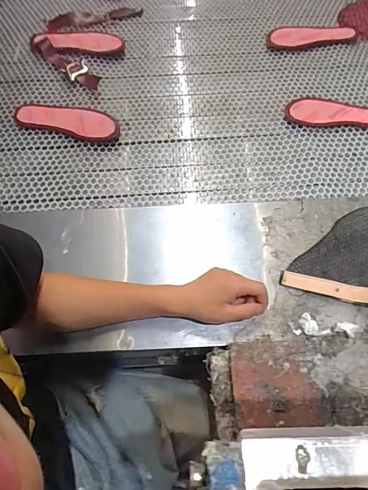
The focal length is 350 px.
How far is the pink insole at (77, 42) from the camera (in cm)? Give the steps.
Opposite edges: (31, 37), (124, 46)
Physical size: about 22.6 cm
Size in pixels = sqrt((124 - 31)^2 + (46 - 37)^2) = 93 px
Distance from the camera = focal length * physical size / size in pixels = 350 * 22.6 / 93 = 85.1 cm
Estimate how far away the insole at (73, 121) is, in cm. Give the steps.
Opposite edges: (16, 108), (119, 132)
Physical size: about 22.5 cm
Size in pixels = sqrt((119 - 16)^2 + (132 - 108)^2) = 106 px
Distance from the camera = focal length * physical size / size in pixels = 350 * 22.5 / 106 = 74.3 cm
